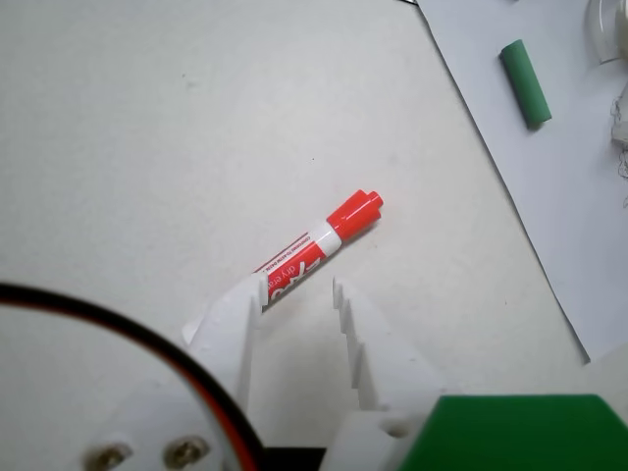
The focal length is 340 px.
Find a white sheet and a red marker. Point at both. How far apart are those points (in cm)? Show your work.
White sheet: at (567, 188), depth ≈ 17.5 cm
Red marker: at (358, 213), depth ≈ 16.9 cm
Difference in the image plane ≈ 10.9 cm
Depth difference = 17.5 - 16.9 = 0.6 cm
Total distance = sqrt(difference in the image plane^2 + depth difference^2) = sqrt(10.9^2 + 0.6^2) = 10.9 cm
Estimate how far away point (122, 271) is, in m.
0.184
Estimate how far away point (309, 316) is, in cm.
18.6
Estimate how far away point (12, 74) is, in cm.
17.6
